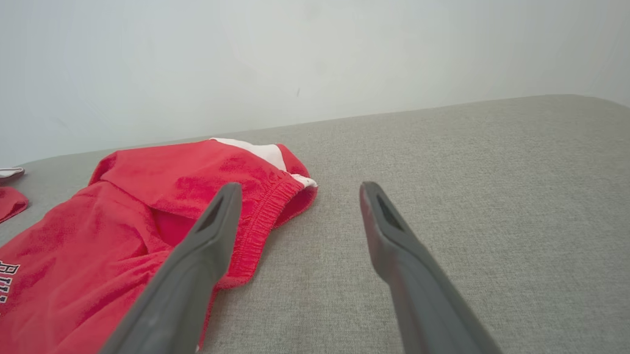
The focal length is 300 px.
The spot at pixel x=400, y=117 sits 38.9 cm from the camera.
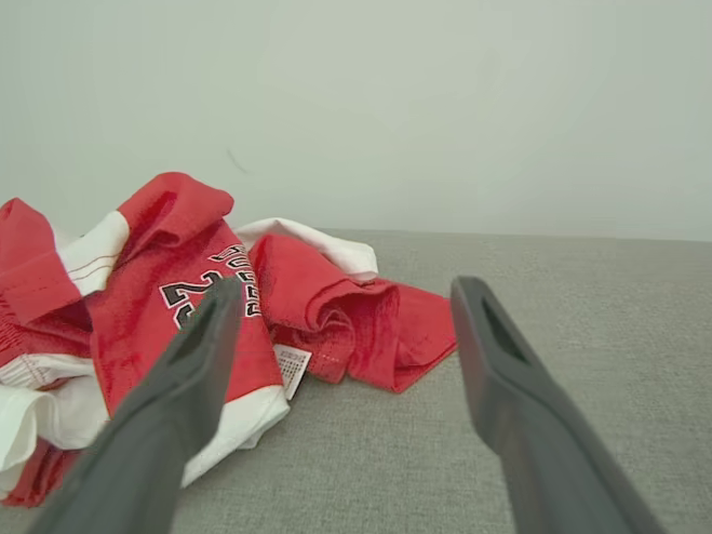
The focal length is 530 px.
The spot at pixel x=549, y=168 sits 58.0 cm from the camera.
